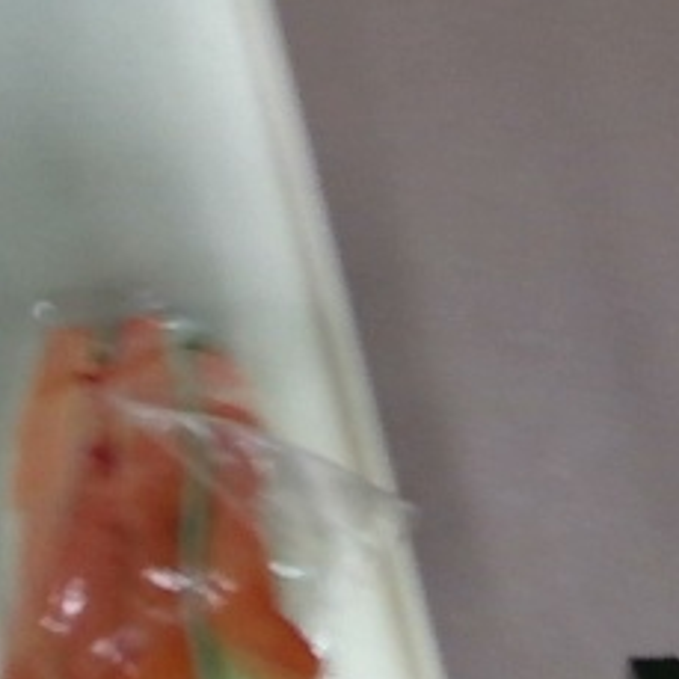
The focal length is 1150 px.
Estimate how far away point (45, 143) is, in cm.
24.8
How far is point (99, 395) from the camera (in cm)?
21.3
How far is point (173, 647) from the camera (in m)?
0.166
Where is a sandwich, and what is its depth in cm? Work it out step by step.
Pixel: (158, 638)
Opposite edges: (6, 644), (326, 668)
Size in the image = √((326 − 6)² + (668 − 644)²) = 321 px
True size ≈ 4.9 cm
Depth = focal length × true size ÷ size in the image = 1150 × 4.9 ÷ 321 = 17.6 cm
